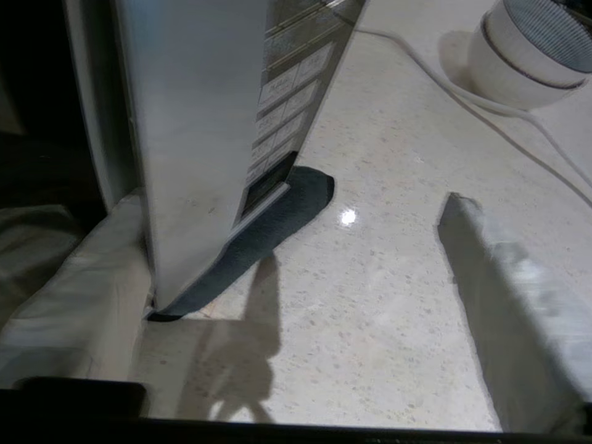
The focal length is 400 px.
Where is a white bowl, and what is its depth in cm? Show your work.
Position in the image: (505, 85)
Edges: (470, 46), (546, 104)
Apparent size = sqrt((546 - 470)^2 + (104 - 46)^2) = 96 px
Real size ≈ 9.0 cm
Depth = focal length * real size / apparent size = 400 * 9.0 / 96 = 37.5 cm
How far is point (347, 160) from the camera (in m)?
0.338
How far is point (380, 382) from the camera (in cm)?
25.2
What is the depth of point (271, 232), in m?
0.275
